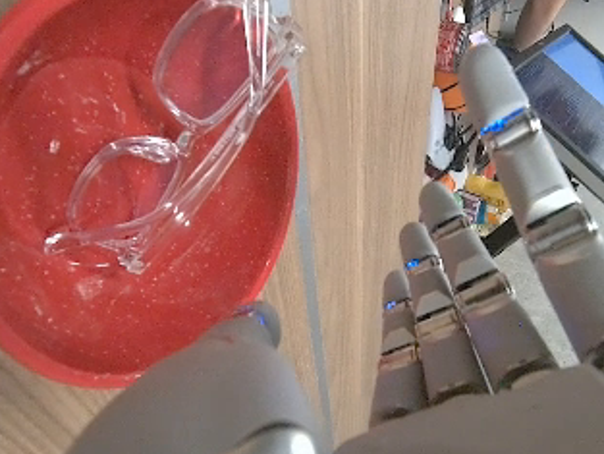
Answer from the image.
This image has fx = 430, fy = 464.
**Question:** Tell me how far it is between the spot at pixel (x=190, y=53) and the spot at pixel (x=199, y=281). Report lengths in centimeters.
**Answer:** 11.0 cm.

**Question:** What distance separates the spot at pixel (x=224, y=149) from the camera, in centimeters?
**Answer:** 20.4 cm.

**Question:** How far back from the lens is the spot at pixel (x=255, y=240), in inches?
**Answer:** 10.4 in.

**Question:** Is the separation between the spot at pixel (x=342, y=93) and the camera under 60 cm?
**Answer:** Yes.

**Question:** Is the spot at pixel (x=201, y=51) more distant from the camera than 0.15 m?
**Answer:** Yes.

